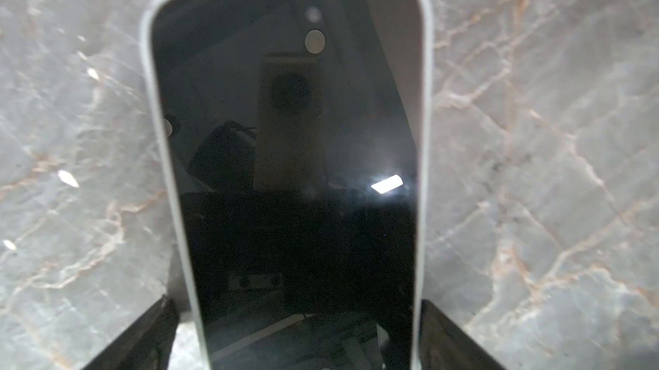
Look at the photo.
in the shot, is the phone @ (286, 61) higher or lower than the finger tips In the shot, the phone @ (286, 61) appears higher than the finger tips.
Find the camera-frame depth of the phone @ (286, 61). 0.078 metres from the camera.
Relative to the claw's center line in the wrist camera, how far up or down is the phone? I'd say 0.078 metres up.
